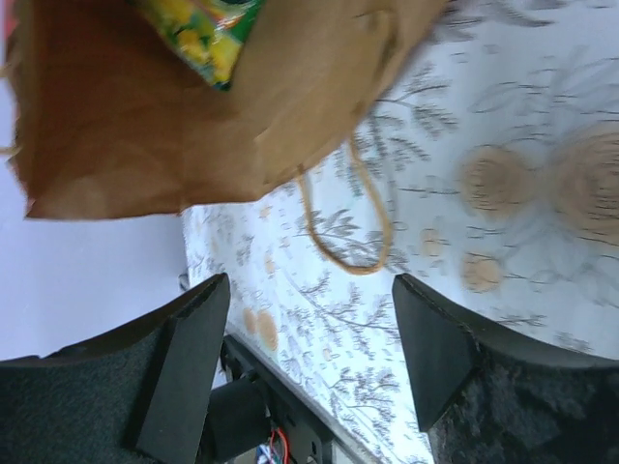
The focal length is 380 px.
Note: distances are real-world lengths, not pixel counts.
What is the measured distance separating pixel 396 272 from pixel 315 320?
0.097 meters

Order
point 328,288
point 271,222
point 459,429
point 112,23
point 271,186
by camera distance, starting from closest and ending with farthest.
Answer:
1. point 459,429
2. point 328,288
3. point 271,186
4. point 271,222
5. point 112,23

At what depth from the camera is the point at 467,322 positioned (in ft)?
0.305

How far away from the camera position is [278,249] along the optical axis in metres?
0.308

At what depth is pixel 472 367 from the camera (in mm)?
75

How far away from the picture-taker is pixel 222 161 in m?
0.317

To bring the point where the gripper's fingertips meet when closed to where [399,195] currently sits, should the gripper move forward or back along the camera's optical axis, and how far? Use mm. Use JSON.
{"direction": "forward", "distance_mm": 41}

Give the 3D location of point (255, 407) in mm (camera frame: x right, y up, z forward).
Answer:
(-51, -152, 335)

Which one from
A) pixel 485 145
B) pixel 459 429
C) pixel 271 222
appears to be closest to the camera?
pixel 459 429

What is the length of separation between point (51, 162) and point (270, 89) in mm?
176

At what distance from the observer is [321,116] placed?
0.232 meters

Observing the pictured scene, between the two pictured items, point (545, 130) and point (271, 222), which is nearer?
point (545, 130)

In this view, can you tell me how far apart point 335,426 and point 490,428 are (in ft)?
0.772

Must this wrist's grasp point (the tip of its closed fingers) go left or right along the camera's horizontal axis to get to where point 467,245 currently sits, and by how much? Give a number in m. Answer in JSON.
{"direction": "right", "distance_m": 0.067}

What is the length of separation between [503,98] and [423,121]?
0.038m

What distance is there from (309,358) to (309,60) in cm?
21.3

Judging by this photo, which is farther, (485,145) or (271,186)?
(271,186)

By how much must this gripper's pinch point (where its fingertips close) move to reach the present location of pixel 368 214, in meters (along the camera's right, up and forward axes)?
(0.031, 0.031, 0.063)

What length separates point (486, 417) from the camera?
0.070 meters

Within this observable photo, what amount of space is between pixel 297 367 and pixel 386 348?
11.9cm

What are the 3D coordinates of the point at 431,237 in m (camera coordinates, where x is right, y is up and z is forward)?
(0.056, 0.000, 0.177)

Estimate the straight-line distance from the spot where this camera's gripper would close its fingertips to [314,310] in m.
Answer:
0.132

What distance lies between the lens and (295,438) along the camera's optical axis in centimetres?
31.6

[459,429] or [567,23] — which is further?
[567,23]

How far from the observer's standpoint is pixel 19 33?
0.699ft

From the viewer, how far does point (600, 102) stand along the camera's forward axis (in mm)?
115

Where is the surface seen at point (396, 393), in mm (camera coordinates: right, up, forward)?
(48, -90, 216)
